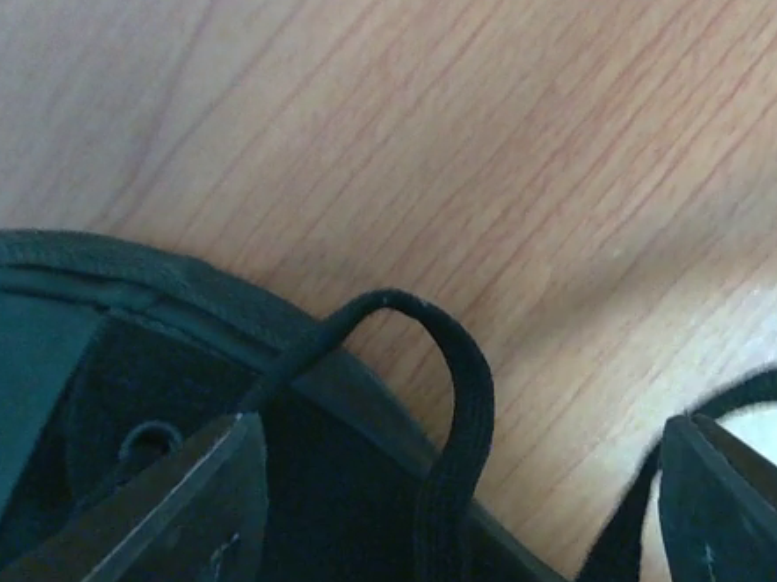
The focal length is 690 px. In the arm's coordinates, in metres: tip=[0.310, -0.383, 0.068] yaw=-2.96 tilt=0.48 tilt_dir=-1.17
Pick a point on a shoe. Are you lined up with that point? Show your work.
Shoe: at (69, 354)
Going straight down, the gripper lands at: (492, 377)
Error right in the picture ~ -0.069 m
Error up in the picture ~ 0.011 m
Picture right, in the arm's axes = (cos(yaw), sin(yaw)) = (cos(-2.96), sin(-2.96)) = (-0.984, -0.181)
Picture up, in the arm's axes = (-sin(yaw), cos(yaw)) = (0.181, -0.984)
Move = error right * picture right + error up * picture up = -0.069 * (-0.984, -0.181) + 0.011 * (0.181, -0.984) = (0.070, 0.002) m
Target = tip + move = (0.310, -0.383) + (0.070, 0.002) = (0.380, -0.381) m
Length of the move = sqrt(0.070**2 + 0.002**2) = 0.070 m
Lined up (within 0.02 m)? 0.070 >= 0.02, so no
